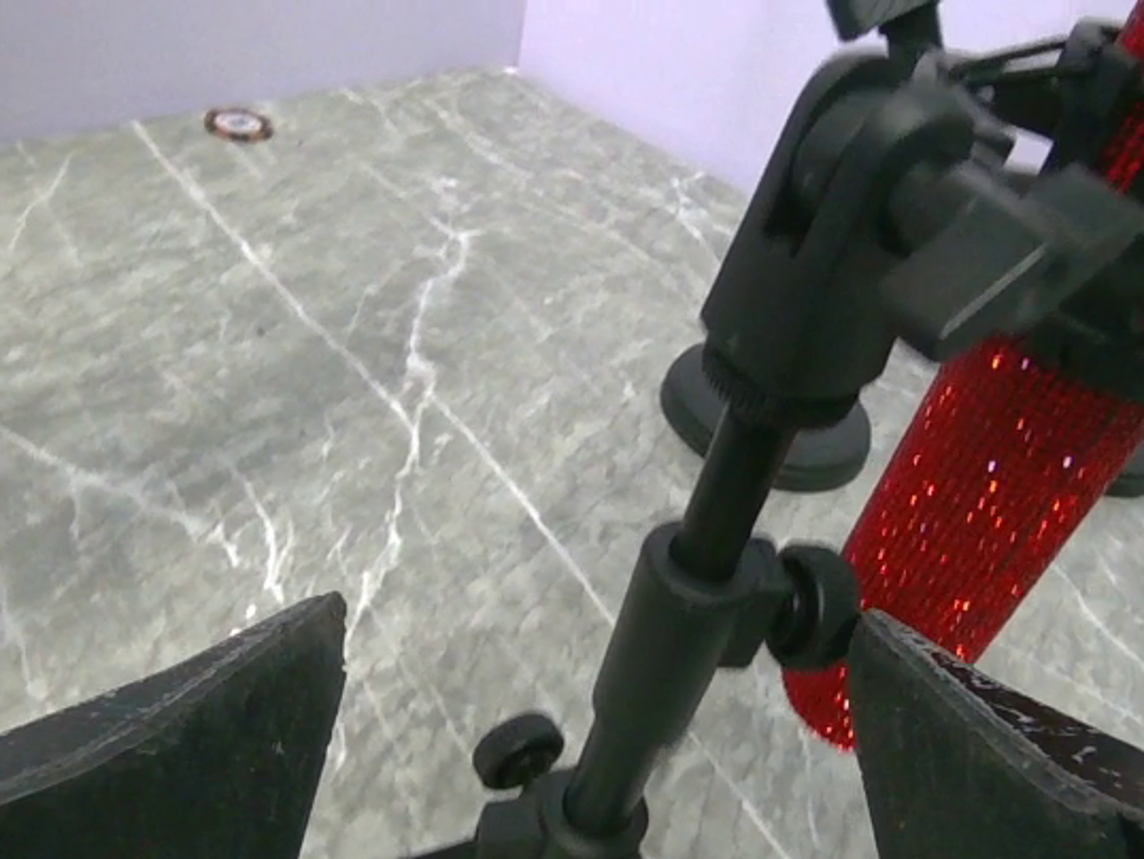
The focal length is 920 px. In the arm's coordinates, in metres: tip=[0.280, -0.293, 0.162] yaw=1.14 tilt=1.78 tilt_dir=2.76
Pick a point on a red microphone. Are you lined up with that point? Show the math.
Red microphone: at (1019, 445)
Spot straight below the gripper: (593, 623)
Offset right in the image ≈ 0.070 m
Offset up in the image ≈ 0.031 m
Image right, in the arm's axes = (cos(yaw), sin(yaw)) = (cos(1.14), sin(1.14)) = (0.418, 0.909)
Image up, in the arm's axes = (-sin(yaw), cos(yaw)) = (-0.909, 0.418)
Move = offset right · image right + offset up · image up = 0.070 · (0.418, 0.909) + 0.031 · (-0.909, 0.418) = (0.001, 0.077) m
Goal = tip + move = (0.280, -0.293) + (0.001, 0.077) = (0.281, -0.216) m
Length of the move = √(0.001² + 0.077²) = 0.077 m
Lined up (within 0.02 m)? 0.077 ≥ 0.02, so no
